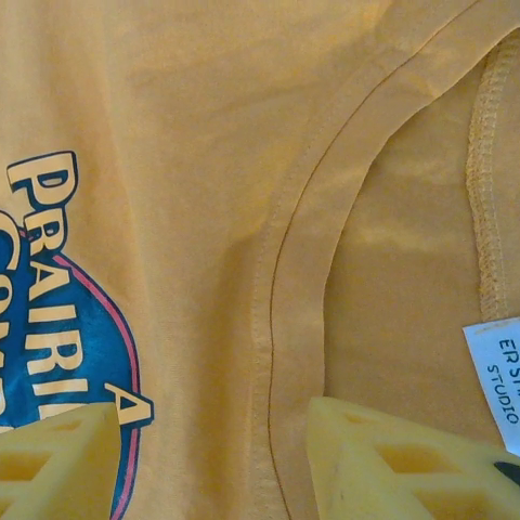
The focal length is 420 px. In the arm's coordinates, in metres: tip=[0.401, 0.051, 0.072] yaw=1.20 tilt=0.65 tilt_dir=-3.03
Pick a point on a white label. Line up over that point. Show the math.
White label: at (508, 362)
Where the gripper would land: (263, 383)
Error right in the image ≈ 0.072 m
Error up in the image ≈ 0.008 m
Image right, in the arm's axes = (cos(yaw), sin(yaw)) = (cos(1.20), sin(1.20)) = (0.362, 0.932)
Image up, in the arm's axes = (-sin(yaw), cos(yaw)) = (-0.932, 0.362)
Move = error right · image right + error up · image up = 0.072 · (0.362, 0.932) + 0.008 · (-0.932, 0.362) = (0.019, 0.070) m
Goal = tip + move = (0.401, 0.051) + (0.019, 0.070) = (0.420, 0.121) m
Length of the move = √(0.019² + 0.070²) = 0.073 m
Already lined up (within 0.02 m)? 0.073 ≥ 0.02, so no
